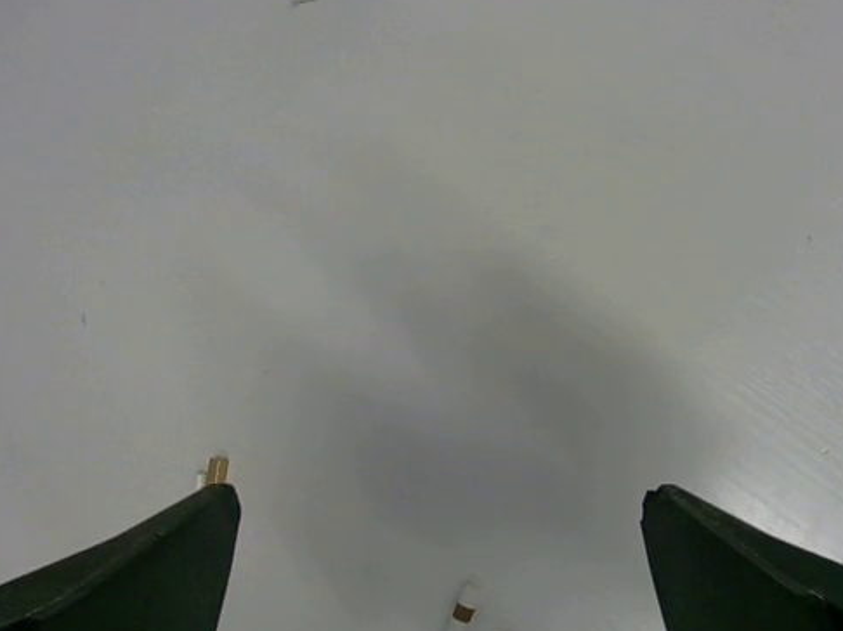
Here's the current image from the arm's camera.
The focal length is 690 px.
How far is the white stick at (x=463, y=609) displaced sideways from the gripper fingers?
=> 8 millimetres right
Approach-axis distance from fingertips to the white stick at (x=463, y=609), please.
=> 33 millimetres
